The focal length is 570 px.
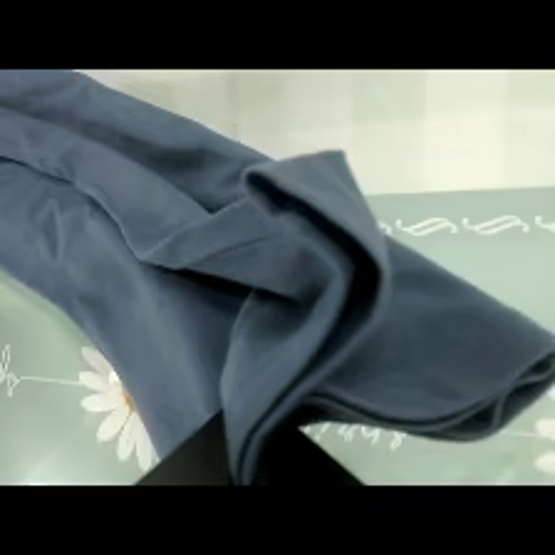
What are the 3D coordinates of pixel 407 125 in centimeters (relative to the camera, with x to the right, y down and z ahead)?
(9.1, -10.1, 31.2)

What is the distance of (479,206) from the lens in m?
0.306

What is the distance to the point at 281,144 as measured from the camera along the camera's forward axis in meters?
0.344

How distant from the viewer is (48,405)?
1.529 ft

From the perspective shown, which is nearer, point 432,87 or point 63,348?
point 432,87

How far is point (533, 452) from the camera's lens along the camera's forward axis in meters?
0.317

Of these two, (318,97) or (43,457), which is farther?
(43,457)

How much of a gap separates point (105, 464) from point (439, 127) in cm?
34.0

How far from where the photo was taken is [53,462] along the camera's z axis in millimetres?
473

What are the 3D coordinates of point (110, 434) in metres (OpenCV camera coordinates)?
(-0.102, 0.099, 0.444)

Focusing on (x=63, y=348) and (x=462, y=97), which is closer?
(x=462, y=97)

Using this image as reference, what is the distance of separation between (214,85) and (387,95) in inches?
4.25

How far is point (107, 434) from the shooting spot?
44.5 centimetres

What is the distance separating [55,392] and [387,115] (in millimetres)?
325

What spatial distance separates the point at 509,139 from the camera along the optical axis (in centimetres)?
29.4

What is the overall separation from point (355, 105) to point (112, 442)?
0.987 feet

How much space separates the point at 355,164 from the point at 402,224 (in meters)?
0.044

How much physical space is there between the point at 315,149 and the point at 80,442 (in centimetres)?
29.3

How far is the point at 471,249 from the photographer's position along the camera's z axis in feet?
1.022

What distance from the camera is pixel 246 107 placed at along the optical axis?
34.9cm

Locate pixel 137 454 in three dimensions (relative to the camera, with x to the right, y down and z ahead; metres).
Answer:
(-0.079, 0.112, 0.435)
